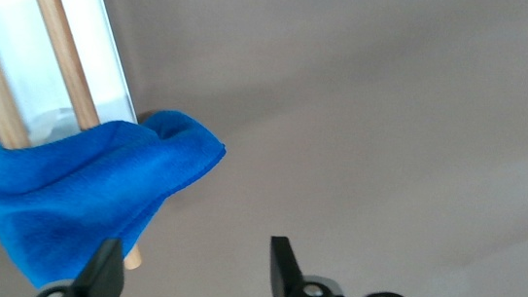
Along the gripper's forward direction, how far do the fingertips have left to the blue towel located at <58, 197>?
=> About 7.0 centimeters along the axis.
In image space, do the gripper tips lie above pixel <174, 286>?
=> Yes.
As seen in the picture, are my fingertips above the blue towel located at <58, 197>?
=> No.
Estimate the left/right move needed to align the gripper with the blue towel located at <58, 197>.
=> Should be 9.1 centimeters left.
